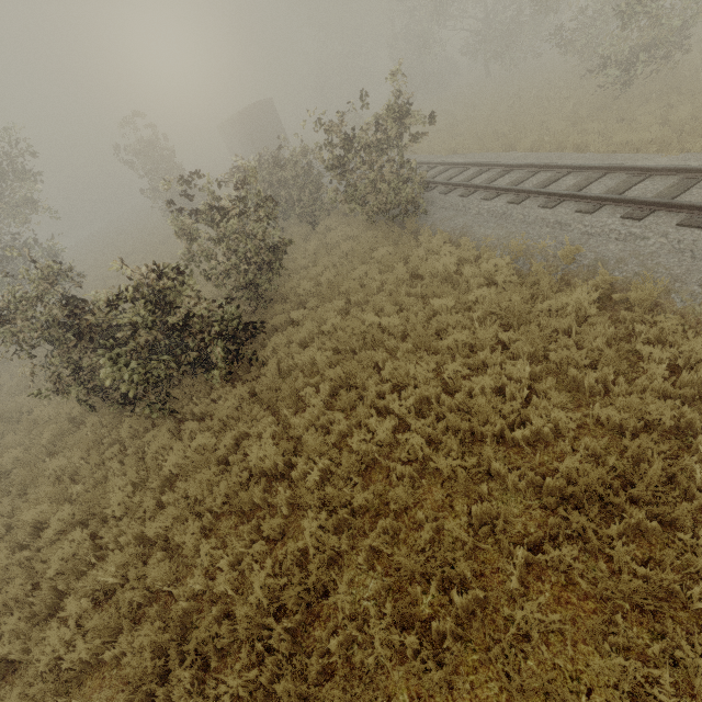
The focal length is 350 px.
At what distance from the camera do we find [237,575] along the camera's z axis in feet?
17.6

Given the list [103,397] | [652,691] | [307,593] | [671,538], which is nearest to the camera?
[652,691]

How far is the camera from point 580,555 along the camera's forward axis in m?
3.82

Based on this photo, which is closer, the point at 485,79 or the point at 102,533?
the point at 102,533

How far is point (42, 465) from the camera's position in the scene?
8766 millimetres

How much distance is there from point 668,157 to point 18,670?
55.9ft

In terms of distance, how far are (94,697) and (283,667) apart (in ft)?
9.94

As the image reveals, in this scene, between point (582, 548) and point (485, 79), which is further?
point (485, 79)

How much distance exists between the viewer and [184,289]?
7977 millimetres

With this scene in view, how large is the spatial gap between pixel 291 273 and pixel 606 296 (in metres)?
9.49

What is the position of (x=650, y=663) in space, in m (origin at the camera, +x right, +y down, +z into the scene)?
(2.82, 2.94, 3.30)

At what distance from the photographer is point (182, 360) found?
25.9 ft

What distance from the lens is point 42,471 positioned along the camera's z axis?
9.02m

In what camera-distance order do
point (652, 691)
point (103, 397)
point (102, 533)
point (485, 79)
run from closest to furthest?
point (652, 691), point (102, 533), point (103, 397), point (485, 79)

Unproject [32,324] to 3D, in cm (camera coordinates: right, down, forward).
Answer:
(-748, -63, 823)

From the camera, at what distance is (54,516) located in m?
7.53

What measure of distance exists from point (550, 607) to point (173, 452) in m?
6.85

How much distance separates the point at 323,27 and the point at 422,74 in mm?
17745

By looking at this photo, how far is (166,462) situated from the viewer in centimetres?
765

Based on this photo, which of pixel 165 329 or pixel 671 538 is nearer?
pixel 671 538
